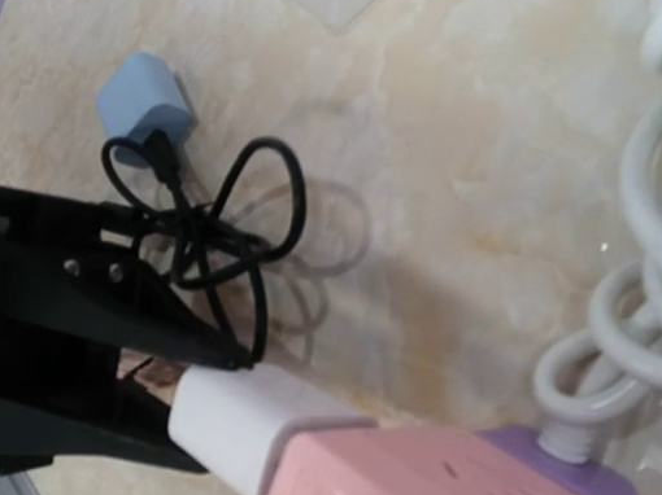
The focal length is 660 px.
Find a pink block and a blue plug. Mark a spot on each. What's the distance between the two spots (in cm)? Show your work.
Pink block: pixel (412, 480), depth ~ 12.3 cm
Blue plug: pixel (142, 101), depth ~ 30.5 cm
Difference in the image plane ~ 16.1 cm
Depth difference = 30.5 - 12.3 = 18.2 cm
Distance = sqrt(difference in the image plane**2 + depth difference**2) = sqrt(16.1**2 + 18.2**2) = 24.3 cm
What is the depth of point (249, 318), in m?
0.28
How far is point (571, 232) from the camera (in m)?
0.19
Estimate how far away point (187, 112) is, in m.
0.31
